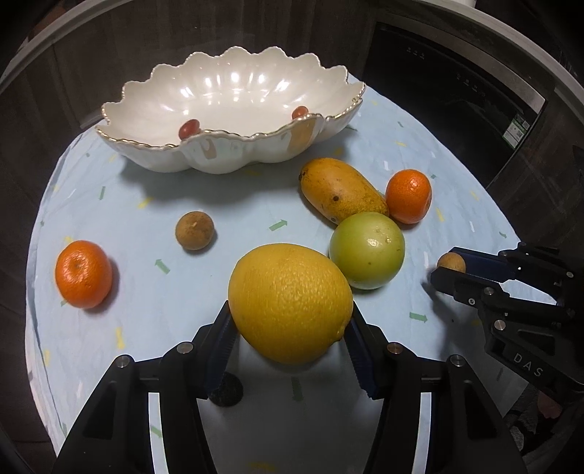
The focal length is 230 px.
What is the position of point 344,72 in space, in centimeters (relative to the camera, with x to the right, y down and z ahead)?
(6.7, -21.5, 20.5)

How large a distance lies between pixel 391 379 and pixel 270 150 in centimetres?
14.8

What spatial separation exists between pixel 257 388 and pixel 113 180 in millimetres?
229

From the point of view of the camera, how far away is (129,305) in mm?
120

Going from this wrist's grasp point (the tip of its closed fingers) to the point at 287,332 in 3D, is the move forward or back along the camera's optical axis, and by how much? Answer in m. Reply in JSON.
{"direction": "back", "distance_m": 0.049}

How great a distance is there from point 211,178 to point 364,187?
0.414 ft

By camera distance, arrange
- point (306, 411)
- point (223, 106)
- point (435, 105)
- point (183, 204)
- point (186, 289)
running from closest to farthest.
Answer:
point (306, 411) < point (186, 289) < point (183, 204) < point (223, 106) < point (435, 105)

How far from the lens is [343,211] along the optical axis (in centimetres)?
14.7

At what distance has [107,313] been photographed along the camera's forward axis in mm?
113

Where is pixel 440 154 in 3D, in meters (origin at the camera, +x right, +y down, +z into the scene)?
(0.206, -0.128, 0.236)

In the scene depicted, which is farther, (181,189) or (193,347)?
(181,189)

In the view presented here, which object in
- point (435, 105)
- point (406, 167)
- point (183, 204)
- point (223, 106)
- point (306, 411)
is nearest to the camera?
point (306, 411)

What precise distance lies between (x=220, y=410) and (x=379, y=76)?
895mm

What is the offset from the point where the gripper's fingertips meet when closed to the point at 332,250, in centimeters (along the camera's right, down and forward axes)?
(2.5, -3.3, 0.0)

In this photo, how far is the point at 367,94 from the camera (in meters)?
0.299

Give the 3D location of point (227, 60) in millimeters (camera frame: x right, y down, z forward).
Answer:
(-94, -284, 240)

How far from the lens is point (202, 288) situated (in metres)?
0.134

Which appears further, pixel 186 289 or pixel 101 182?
pixel 101 182

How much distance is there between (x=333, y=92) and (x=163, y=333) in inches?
11.45

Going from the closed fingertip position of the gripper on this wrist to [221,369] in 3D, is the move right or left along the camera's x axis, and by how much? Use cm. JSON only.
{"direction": "left", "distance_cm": 2.7}

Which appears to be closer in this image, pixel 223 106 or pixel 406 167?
pixel 406 167

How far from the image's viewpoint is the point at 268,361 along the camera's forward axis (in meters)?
0.115

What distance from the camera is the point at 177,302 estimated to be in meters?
0.127

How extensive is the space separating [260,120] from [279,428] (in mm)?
282

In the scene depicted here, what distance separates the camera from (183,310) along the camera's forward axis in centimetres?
12.5

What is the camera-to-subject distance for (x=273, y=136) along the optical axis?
0.418ft

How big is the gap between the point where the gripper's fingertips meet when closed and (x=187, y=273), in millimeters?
70
